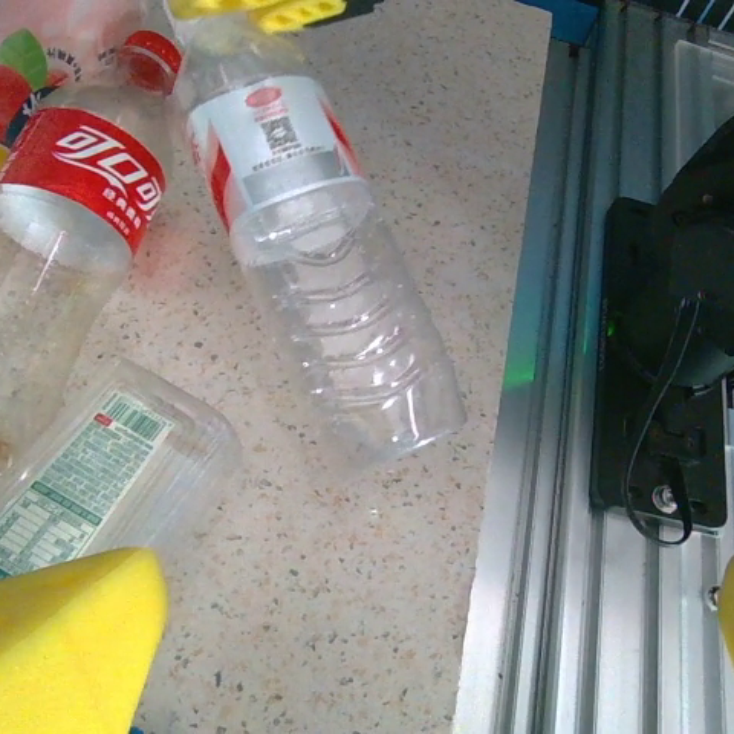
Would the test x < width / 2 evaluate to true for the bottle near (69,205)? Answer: yes
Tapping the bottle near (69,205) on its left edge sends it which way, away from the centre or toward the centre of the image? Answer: toward the centre
